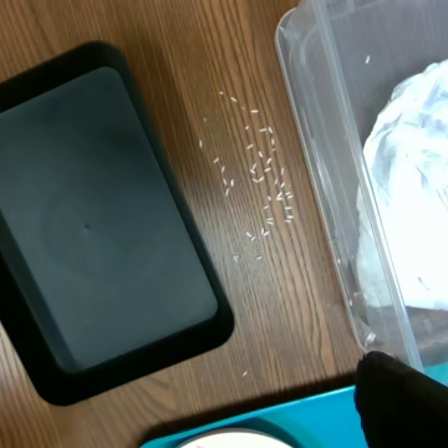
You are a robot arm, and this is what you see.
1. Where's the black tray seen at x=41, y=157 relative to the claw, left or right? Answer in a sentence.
Aligning the TCP with the black tray seen at x=41, y=157 requires a shift to the left.
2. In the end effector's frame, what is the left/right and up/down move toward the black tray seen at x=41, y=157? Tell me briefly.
Shift 11.2 cm left and 3.3 cm down.
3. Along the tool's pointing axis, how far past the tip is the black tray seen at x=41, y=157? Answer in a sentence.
The forward offset of the black tray seen at x=41, y=157 from the gripper's fingertips along the approach axis is 28.3 cm.
